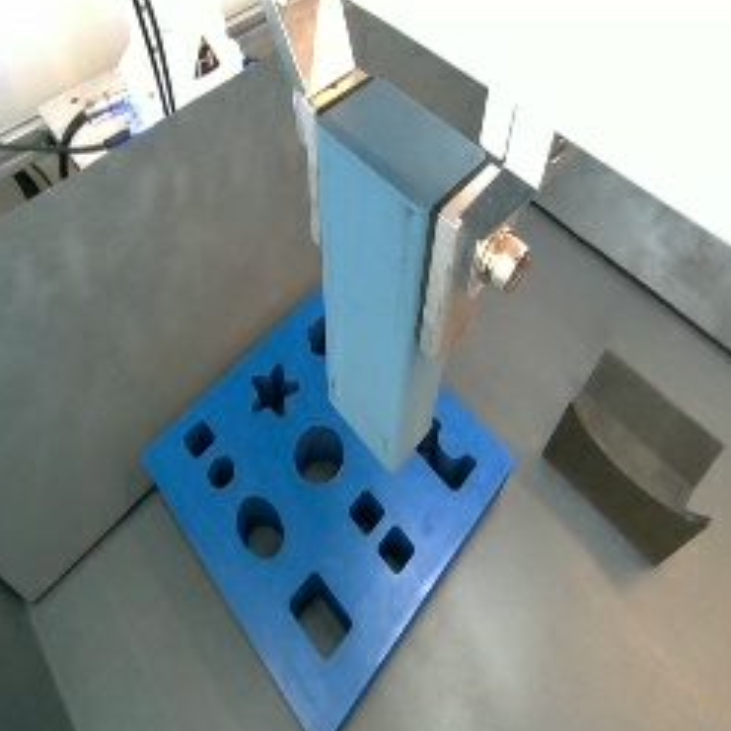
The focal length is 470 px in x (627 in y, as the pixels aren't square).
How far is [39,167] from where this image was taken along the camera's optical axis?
0.693m

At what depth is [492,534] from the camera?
16.52 inches

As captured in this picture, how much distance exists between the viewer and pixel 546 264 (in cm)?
57.9

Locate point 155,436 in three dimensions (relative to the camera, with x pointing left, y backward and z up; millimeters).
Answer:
(194, -422, -49)

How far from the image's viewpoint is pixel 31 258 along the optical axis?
1.191ft

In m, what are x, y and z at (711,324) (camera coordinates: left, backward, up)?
(-0.392, -0.526, 0.035)

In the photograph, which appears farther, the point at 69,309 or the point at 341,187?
the point at 69,309

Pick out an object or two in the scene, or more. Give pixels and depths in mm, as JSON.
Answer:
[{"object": "flat blue board", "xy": [324, 516], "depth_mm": 370}]

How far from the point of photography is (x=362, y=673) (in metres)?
0.321

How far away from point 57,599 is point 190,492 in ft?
0.443

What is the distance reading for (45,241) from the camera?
368 millimetres

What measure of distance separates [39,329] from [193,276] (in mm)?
128

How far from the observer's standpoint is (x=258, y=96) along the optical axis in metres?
0.460

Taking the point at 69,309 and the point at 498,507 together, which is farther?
the point at 498,507

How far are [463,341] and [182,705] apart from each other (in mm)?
371

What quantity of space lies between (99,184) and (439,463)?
1.133 ft

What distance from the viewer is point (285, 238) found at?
48.8 cm

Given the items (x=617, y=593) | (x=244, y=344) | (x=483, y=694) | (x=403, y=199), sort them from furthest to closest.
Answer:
(x=244, y=344), (x=617, y=593), (x=483, y=694), (x=403, y=199)
